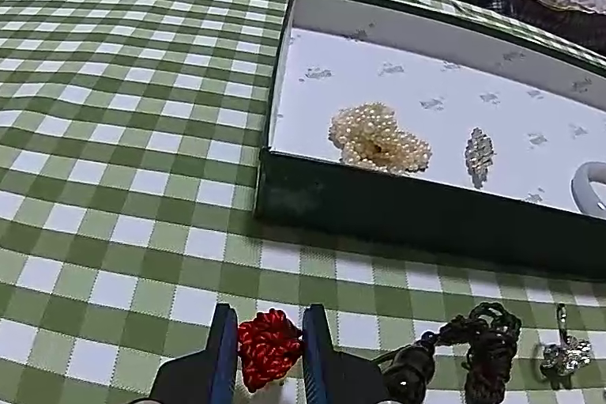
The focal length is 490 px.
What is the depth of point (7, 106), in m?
0.231
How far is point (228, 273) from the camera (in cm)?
17.6
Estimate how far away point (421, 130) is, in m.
0.267
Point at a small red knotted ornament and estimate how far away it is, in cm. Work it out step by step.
Location: (268, 337)
Endpoints: (252, 319), (282, 376)
Size in the image = √((282 - 252)² + (376 - 319)²) = 64 px
True size ≈ 1.7 cm
Distance = focal length × true size / size in the image = 490 × 1.7 / 64 = 13.0 cm
